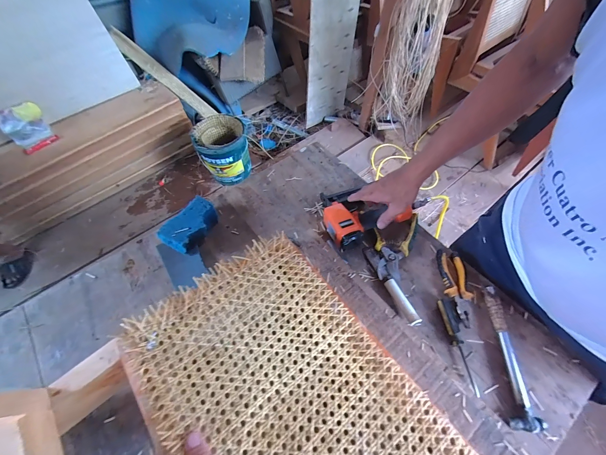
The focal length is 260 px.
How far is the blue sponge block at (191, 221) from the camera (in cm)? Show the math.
Edges: (208, 200), (170, 247)
Real size across the line of sight ≈ 13.8 cm
Apparent size = sqrt((208 - 170)^2 + (247 - 200)^2) = 60 px
Distance = focal length * real size / apparent size = 260 * 13.8 / 60 = 59.8 cm
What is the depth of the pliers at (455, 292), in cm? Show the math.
Edges: (442, 248), (469, 328)
Real size across the line of sight ≈ 17.6 cm
Apparent size = sqrt((469 - 442)^2 + (328 - 248)^2) = 84 px
Distance = focal length * real size / apparent size = 260 * 17.6 / 84 = 54.5 cm
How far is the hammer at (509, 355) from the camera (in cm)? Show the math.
Edges: (482, 289), (536, 432)
Real size across the line of sight ≈ 28.1 cm
Apparent size = sqrt((536 - 482)^2 + (432 - 289)^2) = 153 px
Distance = focal length * real size / apparent size = 260 * 28.1 / 153 = 47.8 cm
